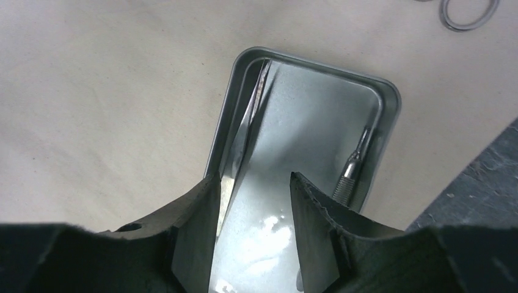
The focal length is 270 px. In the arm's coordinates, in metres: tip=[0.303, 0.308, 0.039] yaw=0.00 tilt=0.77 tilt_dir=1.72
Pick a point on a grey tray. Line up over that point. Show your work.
Grey tray: pixel (324, 100)
Where the gripper would land: (260, 168)
Offset right in the picture ~ 0.040 m
Offset up in the picture ~ 0.043 m
Picture right, in the arm's axes = (cos(yaw), sin(yaw)) = (cos(0.00), sin(0.00)) = (1.000, 0.000)
Picture up, in the arm's axes = (-sin(yaw), cos(yaw)) = (0.000, 1.000)
Move = offset right * picture right + offset up * picture up = 0.040 * (1.000, 0.000) + 0.043 * (0.000, 1.000) = (0.040, 0.043) m
Target = tip + move = (0.303, 0.308) + (0.040, 0.043) = (0.343, 0.351) m
Length of the move = sqrt(0.040**2 + 0.043**2) = 0.059 m
Lined up before the move (within 0.02 m)? 0.059 >= 0.02, so no
